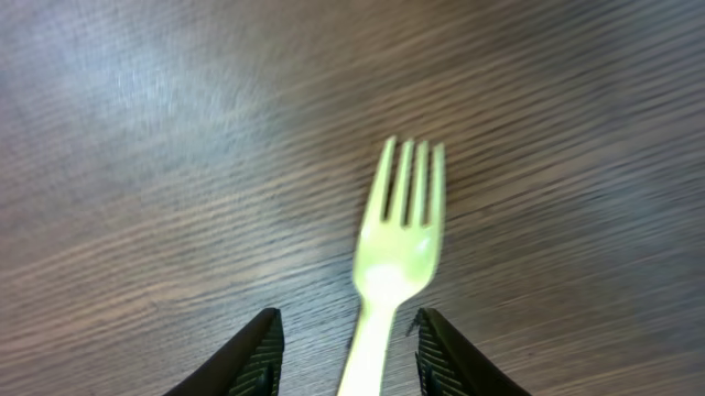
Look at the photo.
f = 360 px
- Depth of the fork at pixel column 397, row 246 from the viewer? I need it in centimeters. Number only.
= 11.5
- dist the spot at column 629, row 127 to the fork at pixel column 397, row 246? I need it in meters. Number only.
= 0.078
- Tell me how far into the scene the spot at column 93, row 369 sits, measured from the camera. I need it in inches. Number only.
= 5.7
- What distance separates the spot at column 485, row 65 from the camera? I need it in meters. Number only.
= 0.100
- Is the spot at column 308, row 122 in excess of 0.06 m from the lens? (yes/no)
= yes
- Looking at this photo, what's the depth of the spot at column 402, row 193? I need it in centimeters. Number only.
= 11.2
